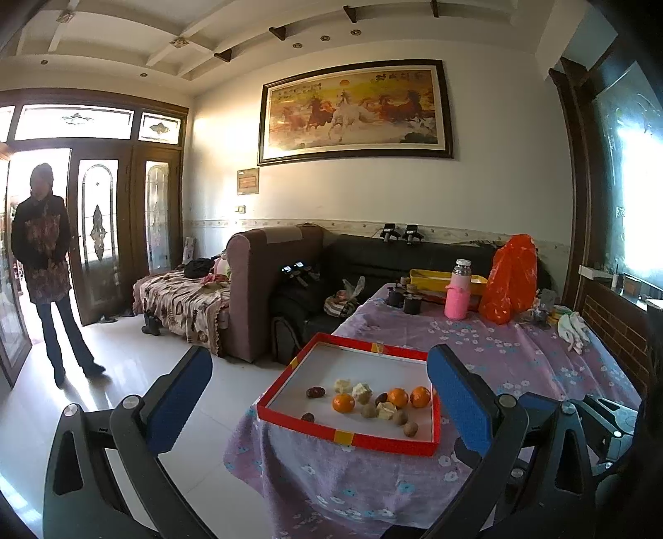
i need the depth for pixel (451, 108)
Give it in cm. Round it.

165 cm

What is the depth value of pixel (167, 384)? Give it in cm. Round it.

8 cm

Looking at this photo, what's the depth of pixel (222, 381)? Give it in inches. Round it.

58 in

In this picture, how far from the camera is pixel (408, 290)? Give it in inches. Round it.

31 in

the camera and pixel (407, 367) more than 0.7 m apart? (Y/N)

N

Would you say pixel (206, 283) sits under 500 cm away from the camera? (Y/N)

Y

